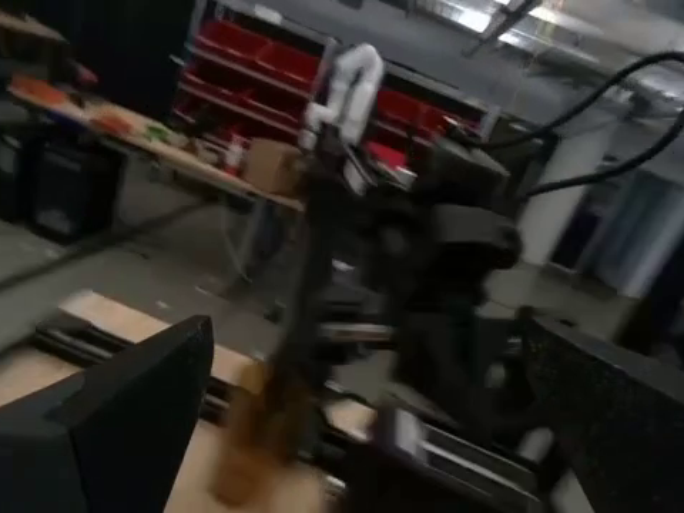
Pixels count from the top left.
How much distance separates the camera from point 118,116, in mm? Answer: 3006mm
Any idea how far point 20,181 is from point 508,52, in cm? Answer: 440.2cm
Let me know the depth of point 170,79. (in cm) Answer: 432.1cm
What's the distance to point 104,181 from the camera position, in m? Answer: 2.863m
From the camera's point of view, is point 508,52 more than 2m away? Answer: yes
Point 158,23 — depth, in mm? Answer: 4272mm
